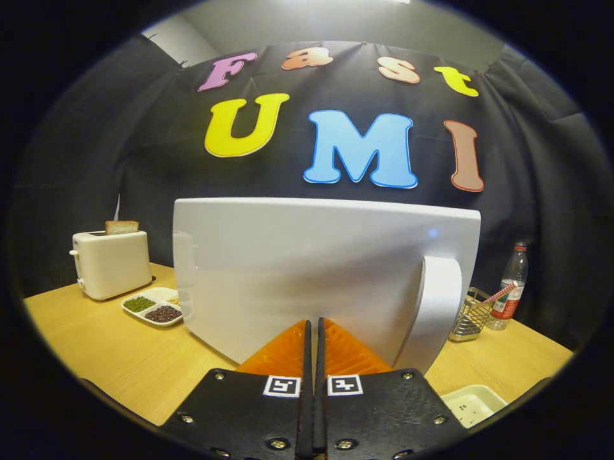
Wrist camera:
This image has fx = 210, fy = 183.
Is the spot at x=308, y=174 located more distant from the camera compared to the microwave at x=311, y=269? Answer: yes
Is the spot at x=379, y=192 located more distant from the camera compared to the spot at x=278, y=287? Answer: yes
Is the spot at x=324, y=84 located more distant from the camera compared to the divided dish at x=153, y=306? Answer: yes
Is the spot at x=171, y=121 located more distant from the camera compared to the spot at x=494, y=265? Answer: yes
